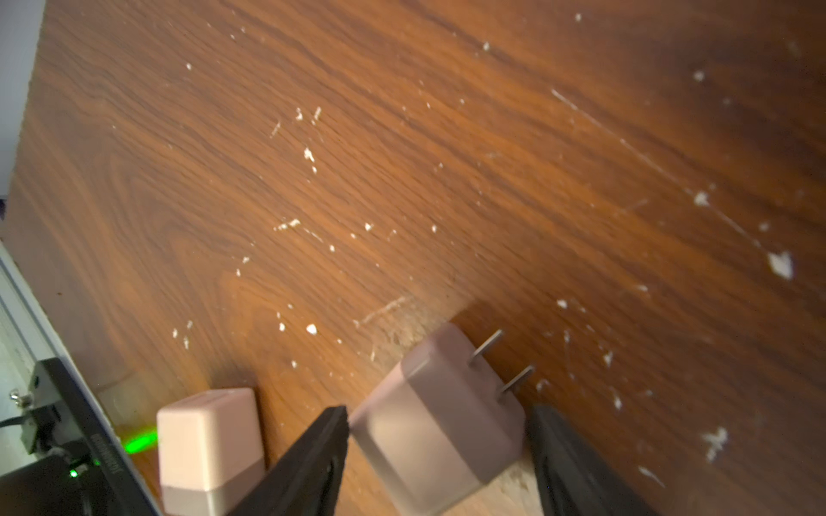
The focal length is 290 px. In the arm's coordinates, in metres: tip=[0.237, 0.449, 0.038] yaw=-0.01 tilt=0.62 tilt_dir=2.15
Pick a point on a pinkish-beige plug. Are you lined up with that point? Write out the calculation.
Pinkish-beige plug: at (442, 425)
Going straight down, the gripper lands at: (437, 426)
Error right in the image ≈ 0.006 m
Error up in the image ≈ 0.008 m
Image right, in the arm's axes = (cos(yaw), sin(yaw)) = (cos(-0.01), sin(-0.01)) = (1.000, -0.010)
Image up, in the arm's axes = (-sin(yaw), cos(yaw)) = (0.010, 1.000)
Move = error right × image right + error up × image up = 0.006 × (1.000, -0.010) + 0.008 × (0.010, 1.000) = (0.006, 0.008) m
New position = tip + move = (0.237, 0.449) + (0.006, 0.008) = (0.243, 0.457) m
Length of the move = √(0.006² + 0.008²) = 0.010 m
Lined up (within 0.02 m)? 0.010 < 0.02, so yes
